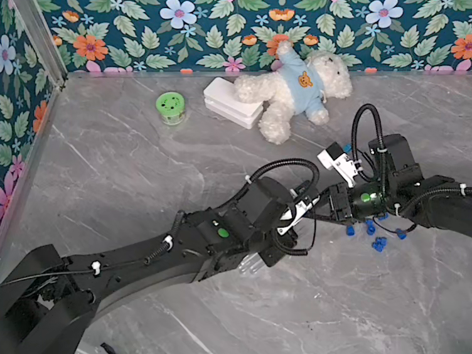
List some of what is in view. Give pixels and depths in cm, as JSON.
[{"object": "white teddy bear blue hoodie", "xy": [303, 85], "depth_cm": 109.5}, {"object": "white box", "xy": [221, 98], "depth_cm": 111.8}, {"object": "green lidded small jar", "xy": [171, 107], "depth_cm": 110.2}]
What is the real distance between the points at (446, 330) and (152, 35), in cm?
91.1
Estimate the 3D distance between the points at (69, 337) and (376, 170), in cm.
53.0
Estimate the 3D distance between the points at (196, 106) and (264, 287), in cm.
48.4
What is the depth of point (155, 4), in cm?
109.3
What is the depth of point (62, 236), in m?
0.948
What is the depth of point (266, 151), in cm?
106.9
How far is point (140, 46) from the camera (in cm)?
119.3
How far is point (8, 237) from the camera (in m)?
0.994
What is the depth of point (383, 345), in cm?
81.3
